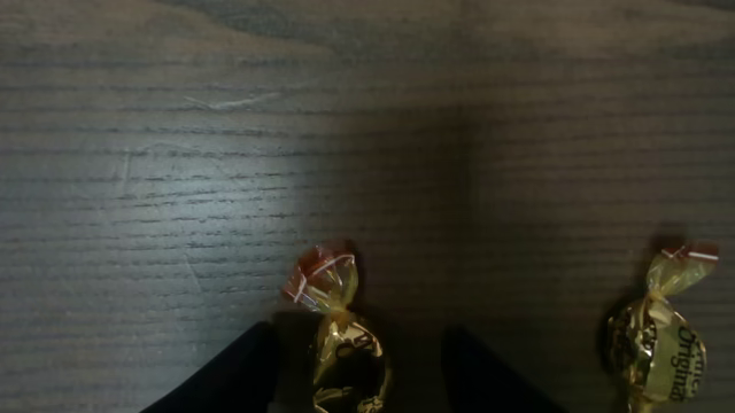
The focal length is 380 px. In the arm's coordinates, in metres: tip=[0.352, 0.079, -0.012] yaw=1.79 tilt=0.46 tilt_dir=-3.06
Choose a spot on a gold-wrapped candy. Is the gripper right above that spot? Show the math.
Gold-wrapped candy: at (342, 343)
Going straight down, the gripper lands at: (366, 325)
Error right in the image ≈ -0.006 m
Error up in the image ≈ 0.000 m
Image right, in the arm's axes = (cos(yaw), sin(yaw)) = (cos(1.79), sin(1.79)) = (-0.217, 0.976)
Image up, in the arm's axes = (-sin(yaw), cos(yaw)) = (-0.976, -0.217)
Move = error right · image right + error up · image up = -0.006 · (-0.217, 0.976) + 0.000 · (-0.976, -0.217) = (0.001, -0.006) m
Target = tip + move = (0.352, 0.079) + (0.001, -0.006) = (0.353, 0.073) m
Distance to move = √(0.001² + (-0.006)²) = 0.006 m
Lined up (within 0.02 m)? 0.006 < 0.02, so yes
